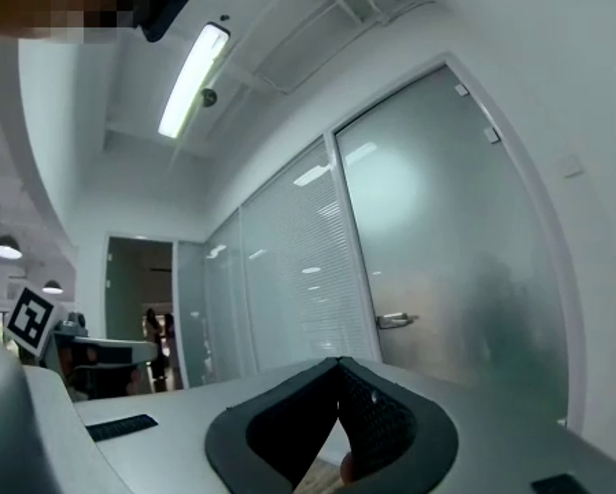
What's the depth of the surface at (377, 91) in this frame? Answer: 108.0 centimeters.
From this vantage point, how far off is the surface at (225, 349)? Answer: 212.1 centimeters.
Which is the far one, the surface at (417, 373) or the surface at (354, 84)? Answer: The surface at (354, 84).
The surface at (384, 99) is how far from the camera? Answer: 108.0 centimeters.
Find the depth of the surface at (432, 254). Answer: 83.5 centimeters.
